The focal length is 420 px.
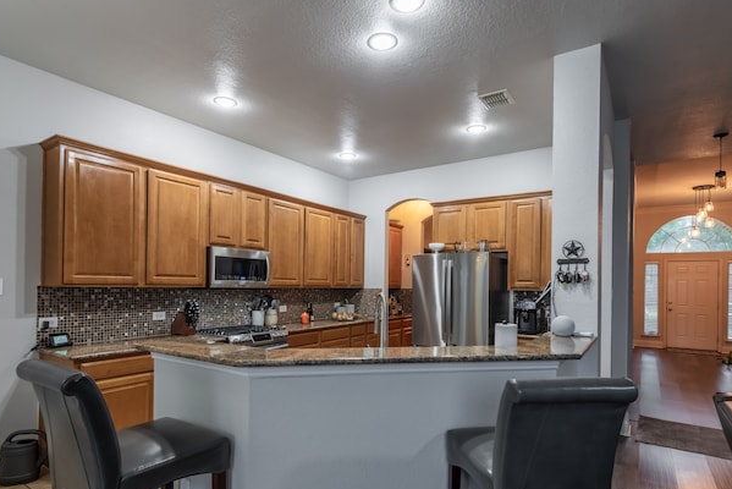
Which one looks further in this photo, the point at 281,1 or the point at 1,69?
the point at 1,69

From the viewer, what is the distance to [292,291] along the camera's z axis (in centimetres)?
534

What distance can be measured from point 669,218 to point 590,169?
8.09 metres

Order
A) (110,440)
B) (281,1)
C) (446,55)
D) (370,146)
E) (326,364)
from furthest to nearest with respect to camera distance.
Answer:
(370,146) → (446,55) → (281,1) → (326,364) → (110,440)

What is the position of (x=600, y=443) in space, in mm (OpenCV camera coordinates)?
(788, 667, 1427)

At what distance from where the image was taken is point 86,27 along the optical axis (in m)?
2.52

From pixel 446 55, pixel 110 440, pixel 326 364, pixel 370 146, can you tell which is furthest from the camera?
pixel 370 146

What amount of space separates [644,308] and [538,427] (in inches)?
382

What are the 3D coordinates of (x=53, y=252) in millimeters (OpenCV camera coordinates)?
(-2175, 55, 2918)

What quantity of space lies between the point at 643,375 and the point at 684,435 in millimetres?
2897

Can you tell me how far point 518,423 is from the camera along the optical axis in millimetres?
1372

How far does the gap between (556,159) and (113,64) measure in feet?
10.00

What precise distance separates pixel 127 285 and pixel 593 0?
11.7 ft

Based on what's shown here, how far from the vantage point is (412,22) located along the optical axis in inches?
95.0

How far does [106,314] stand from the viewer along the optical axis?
3426mm

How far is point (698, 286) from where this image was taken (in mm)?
8690

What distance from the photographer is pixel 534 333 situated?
4336mm

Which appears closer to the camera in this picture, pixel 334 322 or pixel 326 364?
pixel 326 364

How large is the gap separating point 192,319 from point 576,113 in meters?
3.56

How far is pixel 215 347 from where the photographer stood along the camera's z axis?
6.42 feet

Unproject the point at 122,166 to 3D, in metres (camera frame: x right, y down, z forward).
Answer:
(-1.88, -0.60, 3.26)

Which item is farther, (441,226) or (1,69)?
(441,226)

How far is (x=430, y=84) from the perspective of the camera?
125 inches
